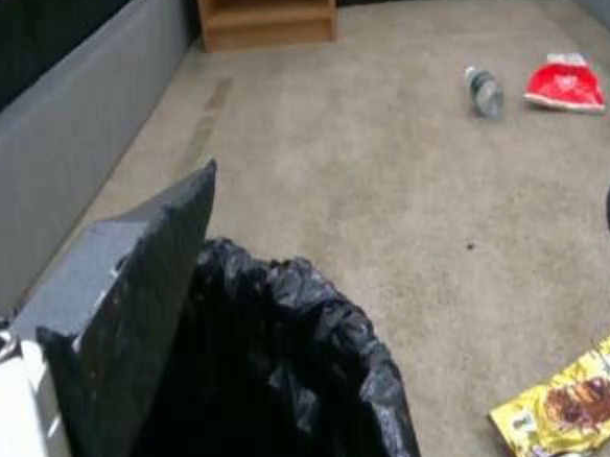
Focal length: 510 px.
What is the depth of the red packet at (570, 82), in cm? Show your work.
Actual size: about 14.2 cm
Opposite edges: (531, 79), (599, 85)
Apparent size = sqrt((599 - 531)^2 + (85 - 79)^2) = 68 px
Distance from the camera = focal length * actual size / apparent size = 510 * 14.2 / 68 = 106.5 cm
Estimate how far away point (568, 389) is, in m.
0.563
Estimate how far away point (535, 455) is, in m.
0.510
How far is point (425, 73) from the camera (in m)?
1.318
